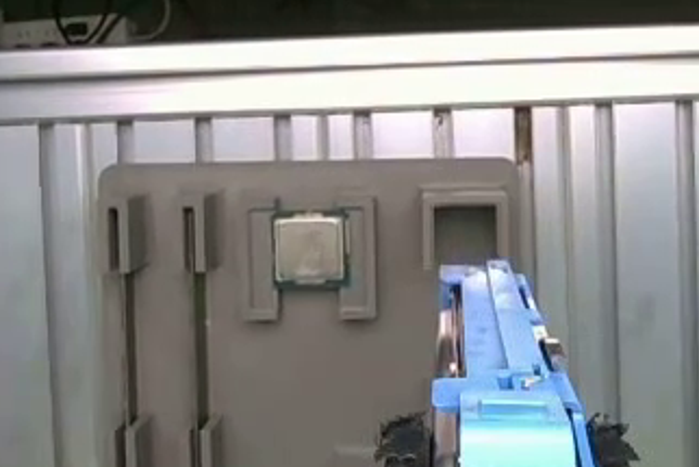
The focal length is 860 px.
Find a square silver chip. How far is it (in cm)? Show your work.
Location: (311, 242)
Endpoints: (274, 249), (346, 249)
Apparent size = 346 − 274 = 72 px
Actual size ≈ 3.4 cm
Depth = focal length × actual size ÷ apparent size = 860 × 3.4 ÷ 72 = 40.6 cm
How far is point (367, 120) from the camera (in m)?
0.43
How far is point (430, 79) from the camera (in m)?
0.42
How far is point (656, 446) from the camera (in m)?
0.43
